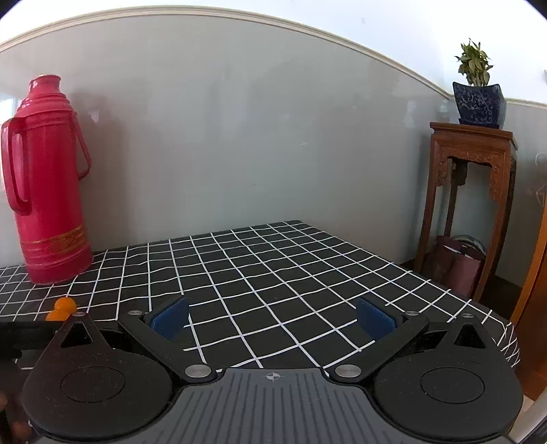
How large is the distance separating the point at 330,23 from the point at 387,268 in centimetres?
72.2

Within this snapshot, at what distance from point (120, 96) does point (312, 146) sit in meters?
0.48

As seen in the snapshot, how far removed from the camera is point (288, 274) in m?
0.38

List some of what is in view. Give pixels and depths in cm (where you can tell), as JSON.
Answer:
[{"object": "potted plant", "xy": [479, 98]}, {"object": "carved wooden stand", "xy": [501, 183]}, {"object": "oranges", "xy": [61, 307], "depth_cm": 21.5}]

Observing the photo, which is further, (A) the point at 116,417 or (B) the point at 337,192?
(B) the point at 337,192

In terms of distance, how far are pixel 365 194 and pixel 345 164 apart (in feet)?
0.44

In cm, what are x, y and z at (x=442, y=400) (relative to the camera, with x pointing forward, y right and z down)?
(3.8, 3.8, 3.7)

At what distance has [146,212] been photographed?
496mm

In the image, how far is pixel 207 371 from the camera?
5.7 cm

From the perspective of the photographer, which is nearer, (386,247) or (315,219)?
(315,219)

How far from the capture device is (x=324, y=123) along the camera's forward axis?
2.081ft

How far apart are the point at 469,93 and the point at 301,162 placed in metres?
0.67

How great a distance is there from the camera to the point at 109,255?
42.3cm

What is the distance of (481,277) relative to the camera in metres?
0.64

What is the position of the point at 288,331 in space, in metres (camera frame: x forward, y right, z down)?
(0.257, 0.017, 0.102)

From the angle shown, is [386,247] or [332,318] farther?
[386,247]

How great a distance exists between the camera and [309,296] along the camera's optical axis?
1.055ft

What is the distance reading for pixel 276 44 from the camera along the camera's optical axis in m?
0.51
